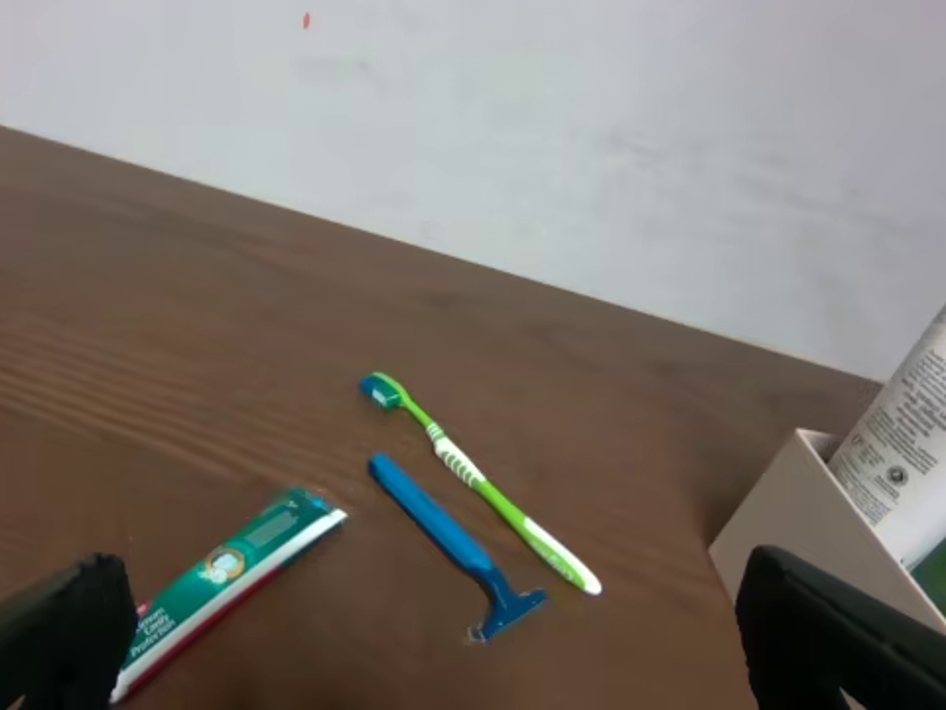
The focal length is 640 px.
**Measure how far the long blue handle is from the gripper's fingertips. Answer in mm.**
212

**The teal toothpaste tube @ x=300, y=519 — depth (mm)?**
295

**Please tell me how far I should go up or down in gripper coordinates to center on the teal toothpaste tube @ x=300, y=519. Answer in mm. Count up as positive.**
-125

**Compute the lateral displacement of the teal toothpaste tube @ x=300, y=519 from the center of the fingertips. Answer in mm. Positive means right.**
-55

